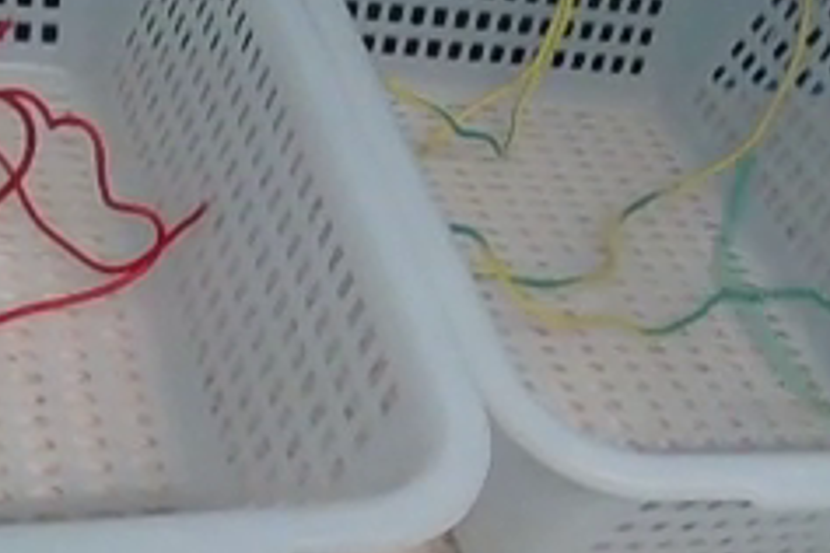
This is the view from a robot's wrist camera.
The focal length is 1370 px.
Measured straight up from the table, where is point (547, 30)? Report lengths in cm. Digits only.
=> 3.1
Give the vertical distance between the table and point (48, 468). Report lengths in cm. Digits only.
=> 0.0
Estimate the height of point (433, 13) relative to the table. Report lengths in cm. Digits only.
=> 3.3
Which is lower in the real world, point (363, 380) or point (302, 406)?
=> point (302, 406)
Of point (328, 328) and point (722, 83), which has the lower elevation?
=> point (722, 83)
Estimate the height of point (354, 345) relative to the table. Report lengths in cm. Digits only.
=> 8.5
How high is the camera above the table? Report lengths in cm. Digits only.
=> 32.1
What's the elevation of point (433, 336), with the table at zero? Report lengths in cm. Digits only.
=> 10.5
